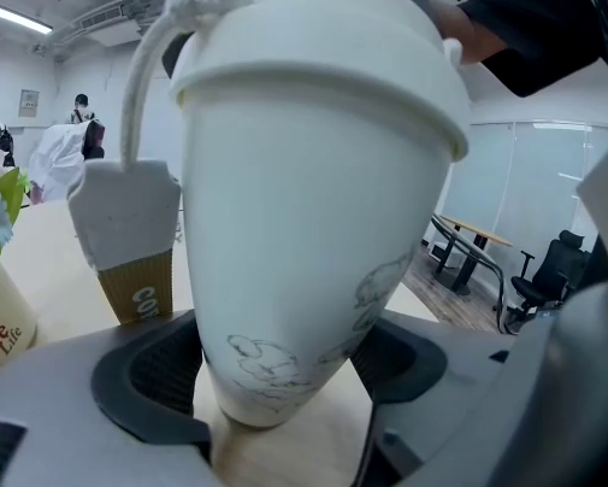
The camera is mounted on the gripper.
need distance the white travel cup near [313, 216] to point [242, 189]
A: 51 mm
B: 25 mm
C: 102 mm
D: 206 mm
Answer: B
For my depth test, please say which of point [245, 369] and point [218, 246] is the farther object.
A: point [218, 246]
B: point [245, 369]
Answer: B
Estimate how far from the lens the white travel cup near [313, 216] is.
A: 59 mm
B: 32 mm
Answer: A
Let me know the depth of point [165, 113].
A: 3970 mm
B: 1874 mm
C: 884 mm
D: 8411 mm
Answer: B
